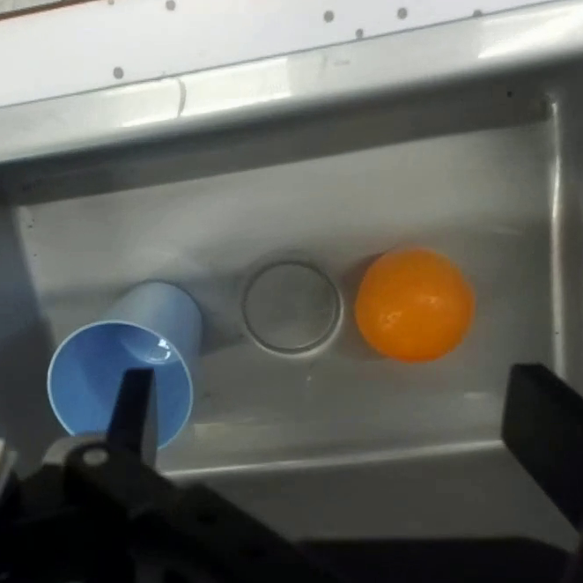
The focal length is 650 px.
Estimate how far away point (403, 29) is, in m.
0.162
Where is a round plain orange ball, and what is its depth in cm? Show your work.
Location: (414, 305)
Opposite edges: (358, 289), (473, 322)
Apparent span = √((473 − 358)² + (322 − 289)²) = 120 px
Real span ≈ 4.0 cm
Distance from the camera = focal length × real span ÷ apparent span = 650 × 4.0 ÷ 120 = 21.7 cm
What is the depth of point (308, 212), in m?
0.249
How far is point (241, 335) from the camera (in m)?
0.267
